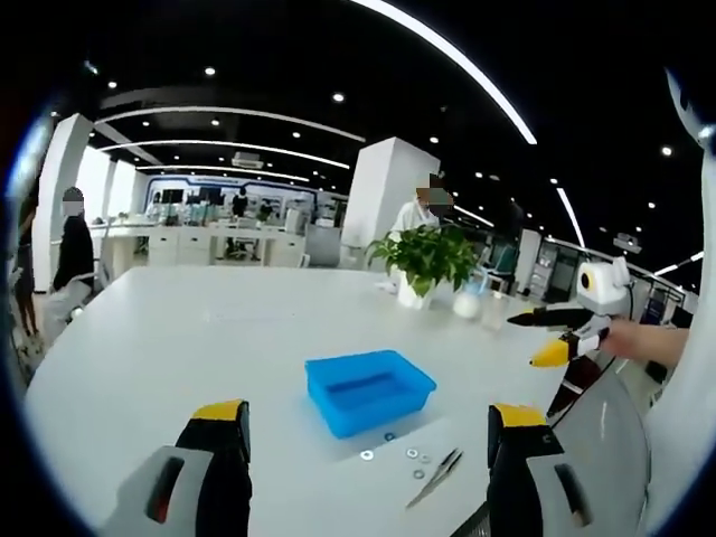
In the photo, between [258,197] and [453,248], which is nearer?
[453,248]

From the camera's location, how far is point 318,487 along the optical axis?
0.598 ft

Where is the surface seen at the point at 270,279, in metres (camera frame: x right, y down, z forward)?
(-0.404, -0.044, 0.886)

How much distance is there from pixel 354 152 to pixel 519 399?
457.6 cm

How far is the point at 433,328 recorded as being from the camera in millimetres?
705

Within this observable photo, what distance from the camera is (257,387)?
31.6 cm

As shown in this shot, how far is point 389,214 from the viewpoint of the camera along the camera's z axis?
314.9cm

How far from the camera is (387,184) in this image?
3004 mm

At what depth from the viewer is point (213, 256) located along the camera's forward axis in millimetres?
2363

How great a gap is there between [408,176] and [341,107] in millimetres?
1377

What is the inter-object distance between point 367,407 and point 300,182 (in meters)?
5.278

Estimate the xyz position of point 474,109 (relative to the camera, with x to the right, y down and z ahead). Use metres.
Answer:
(1.124, -1.957, 1.807)

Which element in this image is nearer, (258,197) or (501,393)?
(501,393)

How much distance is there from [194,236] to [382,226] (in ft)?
7.875

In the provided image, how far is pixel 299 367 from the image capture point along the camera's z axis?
0.399 m

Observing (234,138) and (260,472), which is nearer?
(260,472)

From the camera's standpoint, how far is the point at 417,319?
0.762 metres

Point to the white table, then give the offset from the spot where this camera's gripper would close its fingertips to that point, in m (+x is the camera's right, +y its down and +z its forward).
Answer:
(203, 336), offset (-0.357, 0.039, 0.284)
